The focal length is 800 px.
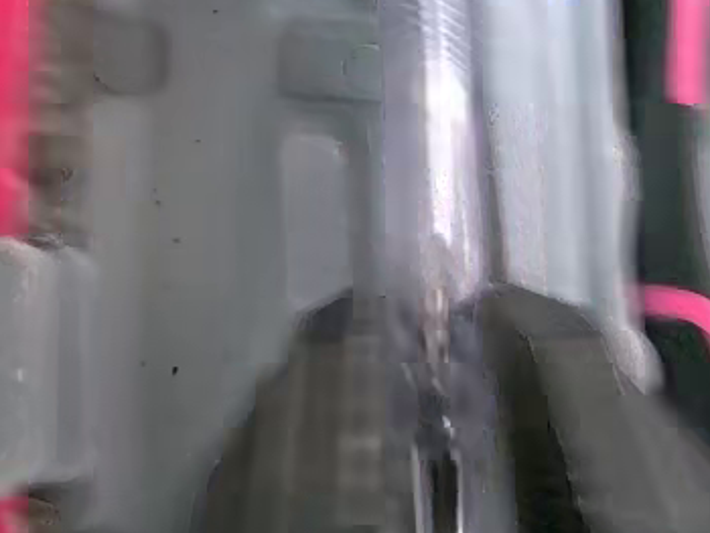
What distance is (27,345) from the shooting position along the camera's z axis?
0.297 ft

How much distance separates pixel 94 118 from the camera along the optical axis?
0.342ft

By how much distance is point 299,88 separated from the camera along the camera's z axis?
0.367ft

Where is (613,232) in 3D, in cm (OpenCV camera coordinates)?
(3.5, -0.5, 10.7)

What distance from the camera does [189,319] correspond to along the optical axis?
106mm

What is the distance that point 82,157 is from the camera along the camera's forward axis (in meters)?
0.103

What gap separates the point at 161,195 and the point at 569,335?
57mm

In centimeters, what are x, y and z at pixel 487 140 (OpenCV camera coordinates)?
(1.8, -1.7, 10.5)

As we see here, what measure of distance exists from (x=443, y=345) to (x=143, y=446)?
4.1cm

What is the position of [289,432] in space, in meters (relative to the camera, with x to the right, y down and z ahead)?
(-0.006, 0.014, 0.067)

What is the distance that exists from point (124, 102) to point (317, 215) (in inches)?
1.18

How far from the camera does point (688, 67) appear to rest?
0.378 feet

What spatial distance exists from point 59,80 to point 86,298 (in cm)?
2.8

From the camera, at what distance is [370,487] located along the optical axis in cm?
6.1

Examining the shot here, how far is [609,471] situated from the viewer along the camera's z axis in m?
0.061

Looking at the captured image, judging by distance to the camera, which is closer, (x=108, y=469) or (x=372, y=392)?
(x=372, y=392)

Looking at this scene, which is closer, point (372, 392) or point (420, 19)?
point (372, 392)

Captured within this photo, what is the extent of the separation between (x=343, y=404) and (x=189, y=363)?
4.1 centimetres

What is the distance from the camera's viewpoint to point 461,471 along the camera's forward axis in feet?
0.292
